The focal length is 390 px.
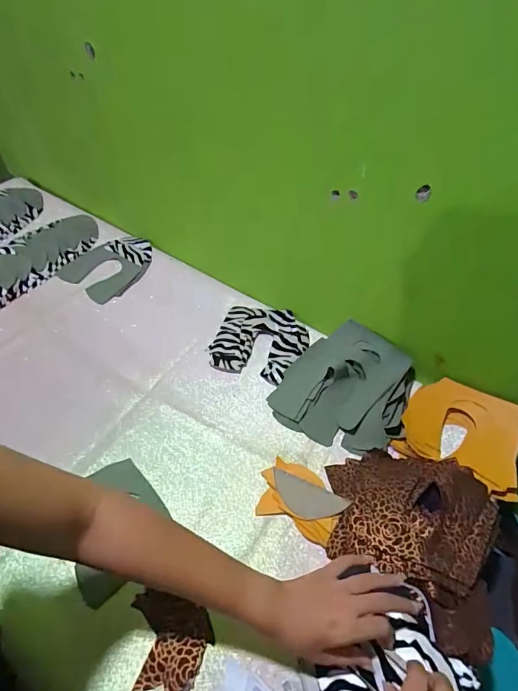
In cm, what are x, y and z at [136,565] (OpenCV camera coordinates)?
(-10.6, 19.0, 33.6)

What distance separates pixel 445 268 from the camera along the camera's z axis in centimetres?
55.6

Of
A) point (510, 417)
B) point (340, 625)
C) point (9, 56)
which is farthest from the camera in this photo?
point (9, 56)

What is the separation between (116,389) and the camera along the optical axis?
2.087ft

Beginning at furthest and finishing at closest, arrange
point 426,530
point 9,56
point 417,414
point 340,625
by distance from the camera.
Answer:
point 9,56 > point 417,414 > point 426,530 > point 340,625

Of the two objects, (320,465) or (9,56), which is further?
(9,56)

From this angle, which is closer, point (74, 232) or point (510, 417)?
point (510, 417)

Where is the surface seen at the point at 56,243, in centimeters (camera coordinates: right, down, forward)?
(-41.9, -21.0, 80.0)

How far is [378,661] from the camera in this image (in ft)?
1.272

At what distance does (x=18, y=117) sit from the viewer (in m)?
0.826

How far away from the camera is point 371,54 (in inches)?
9.20

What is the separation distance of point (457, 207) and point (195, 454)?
0.481m

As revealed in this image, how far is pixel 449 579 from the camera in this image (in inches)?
17.32

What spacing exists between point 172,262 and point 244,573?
2.029ft

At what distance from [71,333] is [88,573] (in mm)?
397

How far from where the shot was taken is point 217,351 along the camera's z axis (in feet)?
2.190

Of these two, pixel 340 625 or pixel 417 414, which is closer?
pixel 340 625

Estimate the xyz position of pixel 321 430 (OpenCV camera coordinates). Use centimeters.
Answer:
(9.4, 12.8, 58.8)

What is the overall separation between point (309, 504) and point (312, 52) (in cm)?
47.9

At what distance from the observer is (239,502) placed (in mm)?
523

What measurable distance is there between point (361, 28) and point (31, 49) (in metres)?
0.730

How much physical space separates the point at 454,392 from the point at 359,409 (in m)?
0.153

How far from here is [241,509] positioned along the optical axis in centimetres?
51.7
